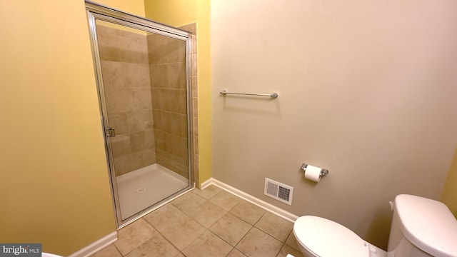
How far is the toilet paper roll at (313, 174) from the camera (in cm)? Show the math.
Edge pixels: (304, 170), (320, 174)
True span ≈ 13.0 cm
Apparent span = √((320 - 304)² + (174 - 170)²) = 16 px
Focal length ≈ 180 px
Depth = focal length × true span / apparent span = 180 × 13.0 / 16 = 146.2 cm
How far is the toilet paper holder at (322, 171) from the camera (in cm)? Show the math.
Edge pixels: (300, 167), (327, 174)
True span ≈ 21.9 cm
Apparent span = √((327 - 300)² + (174 - 167)²) = 28 px
Depth = focal length × true span / apparent span = 180 × 21.9 / 28 = 140.8 cm
